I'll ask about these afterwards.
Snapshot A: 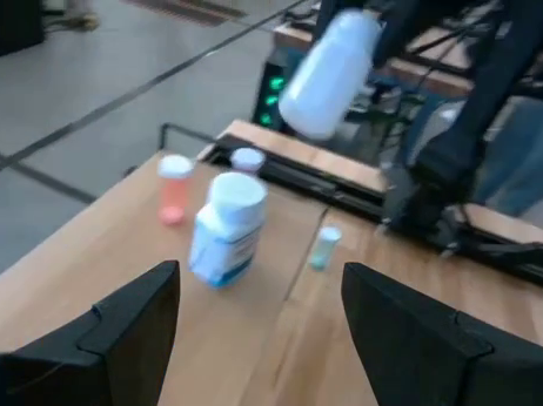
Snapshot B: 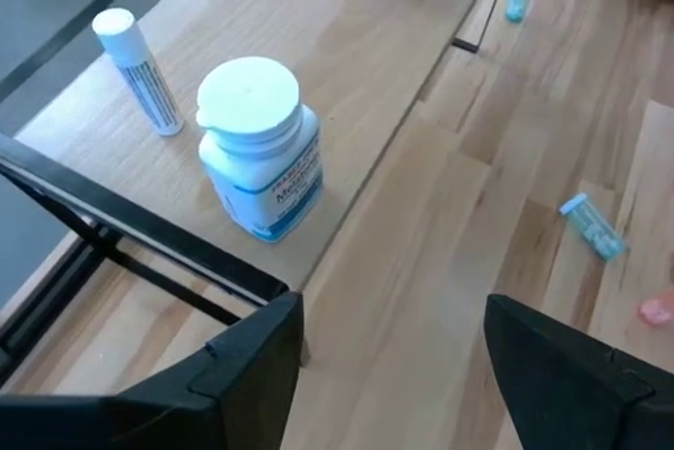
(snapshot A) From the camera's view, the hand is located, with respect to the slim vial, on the right.
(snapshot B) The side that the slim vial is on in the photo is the left.
